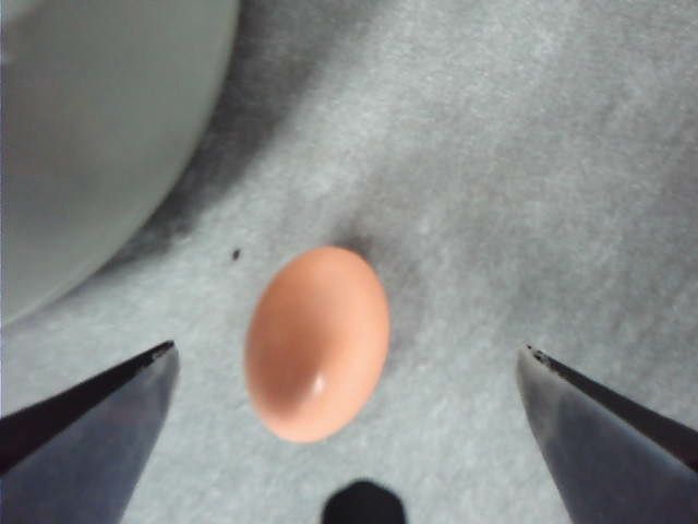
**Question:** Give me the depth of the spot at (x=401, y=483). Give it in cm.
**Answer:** approx. 16.6 centimetres

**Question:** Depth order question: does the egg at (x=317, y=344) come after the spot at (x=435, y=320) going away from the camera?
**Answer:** no

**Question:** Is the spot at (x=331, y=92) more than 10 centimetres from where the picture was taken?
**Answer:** yes

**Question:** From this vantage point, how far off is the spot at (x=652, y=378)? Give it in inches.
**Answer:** approx. 6.2 inches

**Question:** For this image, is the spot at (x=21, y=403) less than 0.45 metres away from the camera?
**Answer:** yes

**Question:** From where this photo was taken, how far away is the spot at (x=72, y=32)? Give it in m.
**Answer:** approx. 0.096 metres

